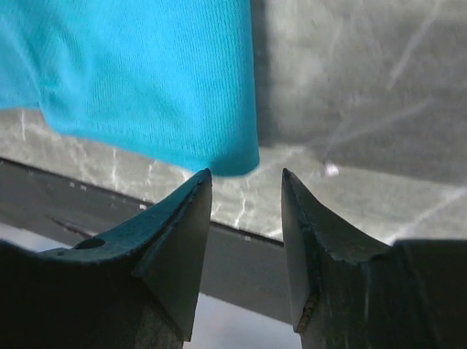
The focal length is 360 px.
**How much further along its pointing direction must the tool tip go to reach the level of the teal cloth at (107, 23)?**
3.9 centimeters along the approach axis.

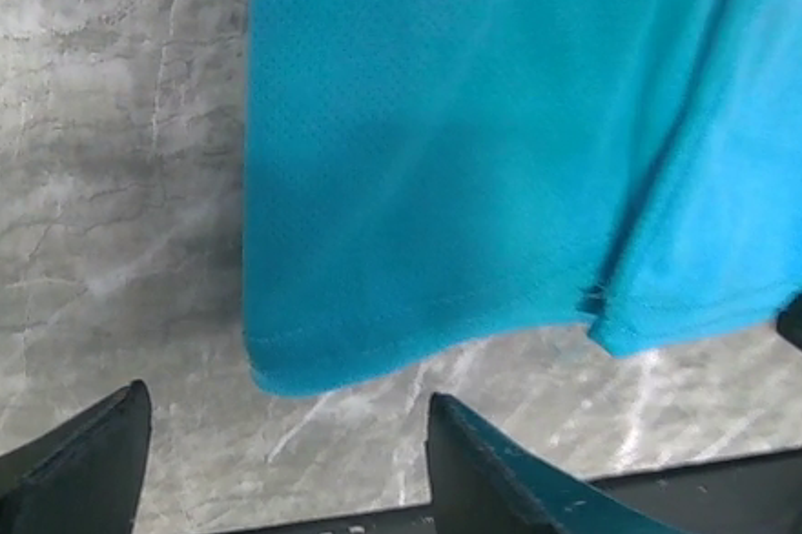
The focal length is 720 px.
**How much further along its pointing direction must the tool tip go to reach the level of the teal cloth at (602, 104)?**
5.9 centimeters along the approach axis.

